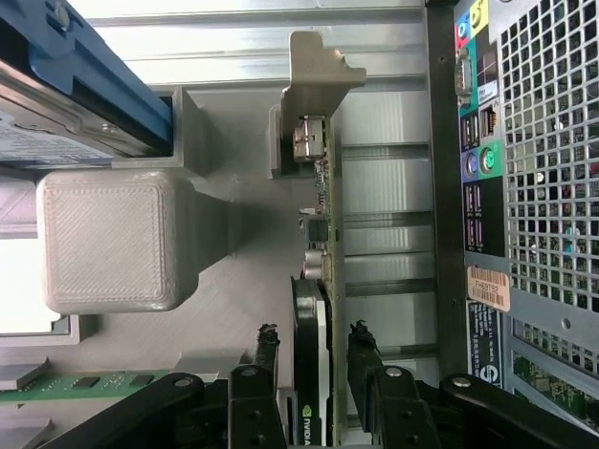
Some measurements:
> If you stretched a string from the spot at (590, 145) straight to the spot at (152, 348), how long would it be?
Estimated: 22.1 cm.
> If I drew a straight line from the gpu at pixel (330, 224) to the spot at (390, 321), how long would it be?
About 11.2 cm.
> From this vantage point, how far off is the gpu at pixel (330, 224)?
The depth is 13.6 cm.
> In this picture, how far from the camera is the spot at (590, 145)?
Looks like 12.0 cm.
> Find the depth of the spot at (390, 321).
Its depth is about 22.2 cm.
